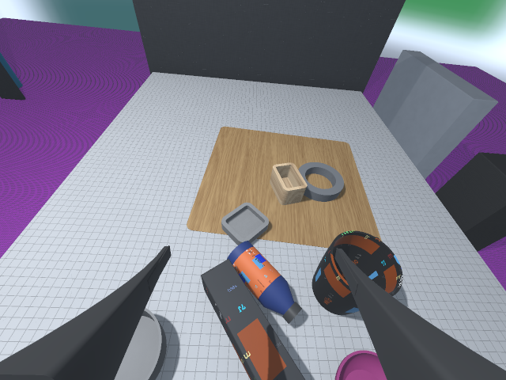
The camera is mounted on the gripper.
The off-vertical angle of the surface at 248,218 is 90 deg.
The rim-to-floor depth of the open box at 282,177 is 4 cm.
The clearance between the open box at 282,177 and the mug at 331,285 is 15 cm.
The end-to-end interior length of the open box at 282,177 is 7 cm.
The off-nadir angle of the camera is 42 deg.
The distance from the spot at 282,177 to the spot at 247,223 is 16 cm.
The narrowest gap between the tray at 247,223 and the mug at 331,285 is 12 cm.
